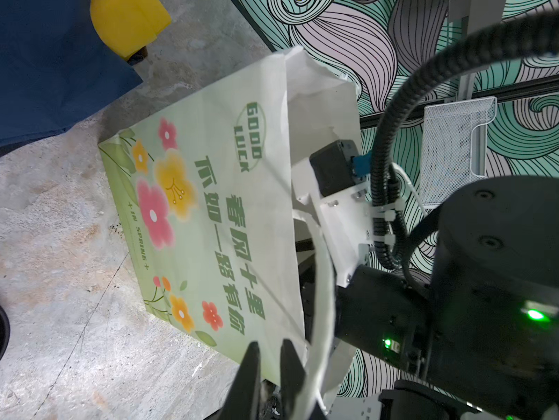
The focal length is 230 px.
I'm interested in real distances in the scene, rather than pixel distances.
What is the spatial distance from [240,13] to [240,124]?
48.0 centimetres

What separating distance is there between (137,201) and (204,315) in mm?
133

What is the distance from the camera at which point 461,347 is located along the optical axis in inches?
4.47

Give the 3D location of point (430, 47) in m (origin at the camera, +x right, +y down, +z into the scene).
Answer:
(0.359, -0.359, 0.583)

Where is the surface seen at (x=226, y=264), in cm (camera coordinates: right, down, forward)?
(-3.9, 3.8, 16.9)

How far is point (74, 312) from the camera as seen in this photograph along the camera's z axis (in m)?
0.248

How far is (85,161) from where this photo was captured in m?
0.259

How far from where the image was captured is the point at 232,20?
456 mm

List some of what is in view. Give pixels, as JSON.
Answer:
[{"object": "white handle", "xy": [321, 291]}]

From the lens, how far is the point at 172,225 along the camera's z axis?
0.685 feet

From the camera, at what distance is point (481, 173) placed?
63.6 centimetres

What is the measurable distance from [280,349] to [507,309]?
4.18 inches

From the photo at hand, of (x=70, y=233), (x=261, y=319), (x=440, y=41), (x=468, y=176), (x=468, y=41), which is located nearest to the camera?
(x=468, y=41)

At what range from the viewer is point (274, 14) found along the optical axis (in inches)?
20.89

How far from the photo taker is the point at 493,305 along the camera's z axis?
91 millimetres

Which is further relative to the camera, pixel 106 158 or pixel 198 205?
pixel 106 158

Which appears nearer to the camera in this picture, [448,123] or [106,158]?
[106,158]

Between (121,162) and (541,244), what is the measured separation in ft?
1.020
